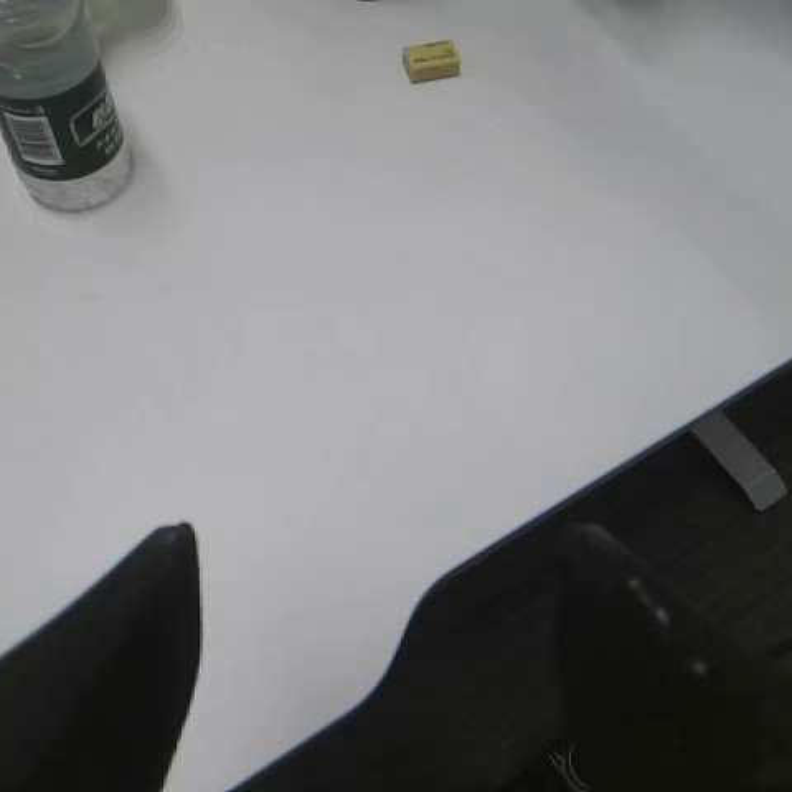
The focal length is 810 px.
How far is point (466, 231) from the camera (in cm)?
43.3
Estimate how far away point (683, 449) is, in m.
1.10
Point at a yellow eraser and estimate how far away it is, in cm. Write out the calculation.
Location: (428, 61)
Endpoints: (405, 65), (459, 56)
Size in pixels = √((459 − 405)² + (65 − 56)²) = 55 px
Physical size ≈ 3.4 cm
Depth = focal length × physical size ÷ size in pixels = 810 × 3.4 ÷ 55 = 50.1 cm
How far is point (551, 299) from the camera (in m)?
0.41
